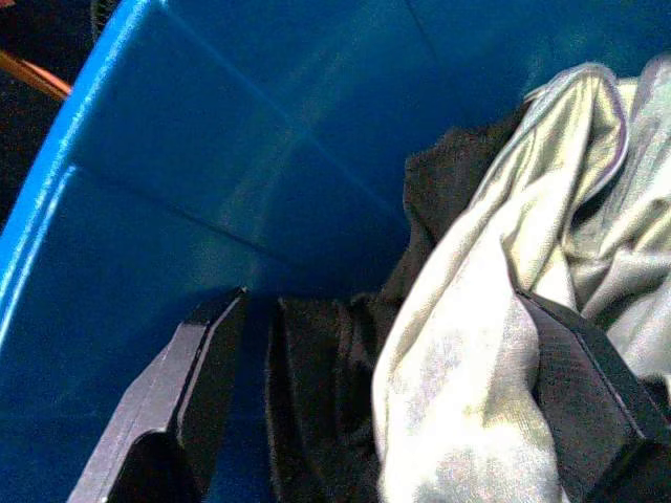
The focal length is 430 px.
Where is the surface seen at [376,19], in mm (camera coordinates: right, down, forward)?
(12, -65, 121)

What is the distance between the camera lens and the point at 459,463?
87 mm

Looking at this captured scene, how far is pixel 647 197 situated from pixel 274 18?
0.347 feet

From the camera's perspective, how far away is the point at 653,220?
112mm

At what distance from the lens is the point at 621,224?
114 mm

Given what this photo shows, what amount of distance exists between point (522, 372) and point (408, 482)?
34 millimetres

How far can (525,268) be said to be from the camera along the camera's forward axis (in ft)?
0.350

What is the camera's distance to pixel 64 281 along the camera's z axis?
0.270 feet

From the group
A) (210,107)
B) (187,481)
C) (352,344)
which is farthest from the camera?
(352,344)

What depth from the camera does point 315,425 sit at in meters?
0.133

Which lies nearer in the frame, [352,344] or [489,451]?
[489,451]

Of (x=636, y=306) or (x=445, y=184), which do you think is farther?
(x=445, y=184)

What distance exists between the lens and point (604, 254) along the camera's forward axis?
0.115m

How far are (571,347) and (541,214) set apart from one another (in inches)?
1.70

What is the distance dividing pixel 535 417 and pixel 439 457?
0.072ft

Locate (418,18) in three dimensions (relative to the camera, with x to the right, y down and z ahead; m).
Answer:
(0.025, -0.069, 0.128)

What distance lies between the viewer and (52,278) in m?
0.081

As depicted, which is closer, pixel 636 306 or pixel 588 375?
pixel 588 375

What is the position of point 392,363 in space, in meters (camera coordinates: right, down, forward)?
(0.015, 0.031, 0.113)

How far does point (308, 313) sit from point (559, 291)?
74mm

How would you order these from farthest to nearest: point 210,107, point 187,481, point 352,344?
point 352,344, point 210,107, point 187,481

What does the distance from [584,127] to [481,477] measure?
0.099 m

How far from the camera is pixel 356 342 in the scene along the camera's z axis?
14.6 cm
